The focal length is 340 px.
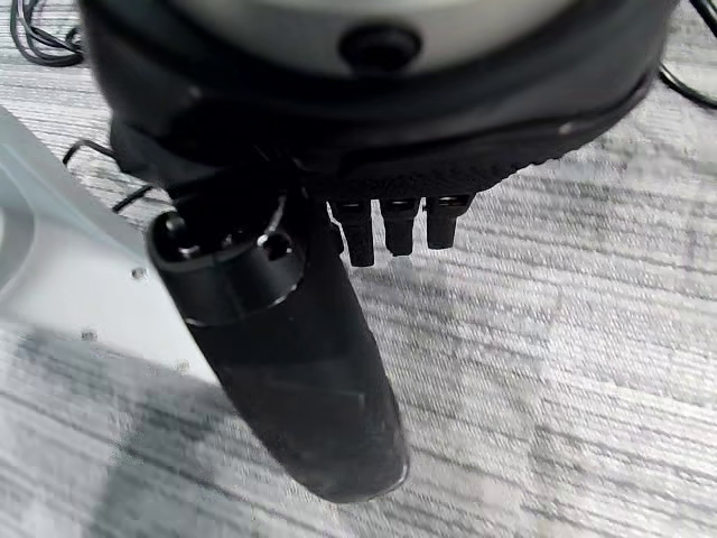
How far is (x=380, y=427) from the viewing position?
8.1 centimetres

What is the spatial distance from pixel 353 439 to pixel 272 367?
0.092 feet

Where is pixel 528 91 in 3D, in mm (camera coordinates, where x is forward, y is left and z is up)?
(45, -23, 25)

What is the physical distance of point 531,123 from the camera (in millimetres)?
50

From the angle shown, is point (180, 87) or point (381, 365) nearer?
point (180, 87)

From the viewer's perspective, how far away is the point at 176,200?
64mm

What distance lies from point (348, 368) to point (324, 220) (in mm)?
31

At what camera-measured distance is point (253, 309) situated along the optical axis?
0.058m

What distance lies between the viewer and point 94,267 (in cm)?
13.2

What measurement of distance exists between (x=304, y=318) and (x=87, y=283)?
4.68 inches

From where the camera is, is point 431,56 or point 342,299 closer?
point 431,56

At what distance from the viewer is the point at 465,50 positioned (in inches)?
1.59

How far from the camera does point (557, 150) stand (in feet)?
0.205

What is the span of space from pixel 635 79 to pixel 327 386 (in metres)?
0.070

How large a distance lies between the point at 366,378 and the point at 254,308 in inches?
1.22

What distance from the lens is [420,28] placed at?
0.038 m

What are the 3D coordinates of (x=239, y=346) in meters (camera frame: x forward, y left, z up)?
(0.060, 0.021, -0.012)

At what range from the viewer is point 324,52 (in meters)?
0.042

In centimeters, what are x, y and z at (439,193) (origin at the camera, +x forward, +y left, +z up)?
(7.4, -1.8, 1.9)

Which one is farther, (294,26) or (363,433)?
(363,433)
